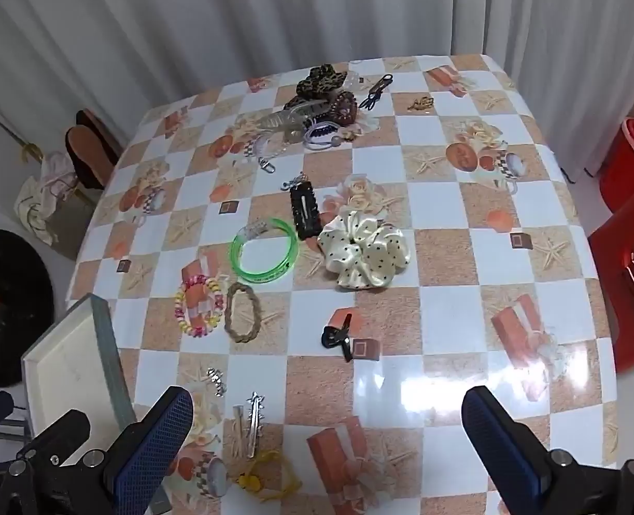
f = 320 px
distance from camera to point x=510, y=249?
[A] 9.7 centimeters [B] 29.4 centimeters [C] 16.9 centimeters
[B] 29.4 centimeters
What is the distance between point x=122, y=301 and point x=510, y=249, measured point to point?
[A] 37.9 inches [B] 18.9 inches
[B] 18.9 inches
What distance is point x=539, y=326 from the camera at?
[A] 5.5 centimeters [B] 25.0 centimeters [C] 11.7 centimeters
[B] 25.0 centimeters
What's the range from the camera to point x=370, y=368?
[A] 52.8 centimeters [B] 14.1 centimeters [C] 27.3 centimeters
[C] 27.3 centimeters
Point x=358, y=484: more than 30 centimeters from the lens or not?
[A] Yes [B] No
[B] No
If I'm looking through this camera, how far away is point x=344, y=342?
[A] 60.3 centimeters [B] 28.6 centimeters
[B] 28.6 centimeters
